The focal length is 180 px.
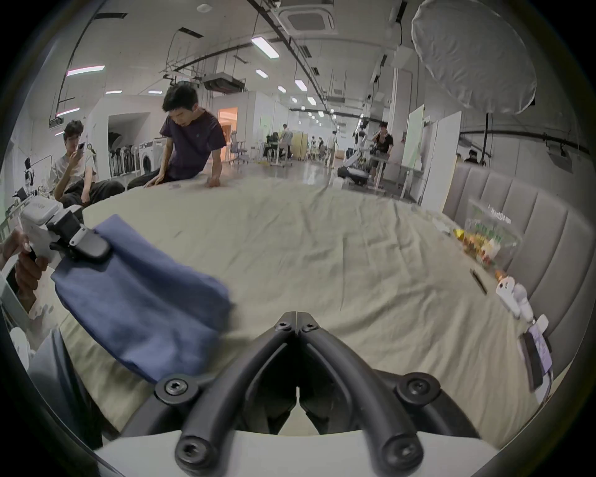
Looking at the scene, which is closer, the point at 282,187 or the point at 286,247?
the point at 286,247

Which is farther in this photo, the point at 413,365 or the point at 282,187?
the point at 282,187

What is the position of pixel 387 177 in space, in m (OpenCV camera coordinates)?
(2.642, -1.809, 4.622)

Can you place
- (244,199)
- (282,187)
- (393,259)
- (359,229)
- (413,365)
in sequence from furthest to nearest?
(282,187) > (244,199) > (359,229) > (393,259) > (413,365)

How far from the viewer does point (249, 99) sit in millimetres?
5284

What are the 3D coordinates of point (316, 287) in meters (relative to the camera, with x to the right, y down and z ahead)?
(0.030, 0.082, 0.287)

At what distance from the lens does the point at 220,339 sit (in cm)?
18.4

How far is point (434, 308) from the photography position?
0.25 metres

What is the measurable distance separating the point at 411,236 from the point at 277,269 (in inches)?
17.93

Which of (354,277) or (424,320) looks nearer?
(424,320)

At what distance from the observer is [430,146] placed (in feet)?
8.16

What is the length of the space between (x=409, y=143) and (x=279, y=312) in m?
4.62

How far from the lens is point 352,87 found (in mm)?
5077

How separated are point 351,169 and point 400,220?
3.50 meters

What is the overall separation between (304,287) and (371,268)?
0.511ft

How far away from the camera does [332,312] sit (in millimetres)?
243

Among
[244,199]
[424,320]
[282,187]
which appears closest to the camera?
[424,320]

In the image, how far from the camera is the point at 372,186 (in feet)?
12.39

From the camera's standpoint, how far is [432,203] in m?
2.33

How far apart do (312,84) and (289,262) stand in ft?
26.10

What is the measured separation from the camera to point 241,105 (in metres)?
5.44

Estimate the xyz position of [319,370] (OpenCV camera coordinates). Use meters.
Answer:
(0.010, 0.060, 0.065)

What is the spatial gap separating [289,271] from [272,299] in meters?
0.07
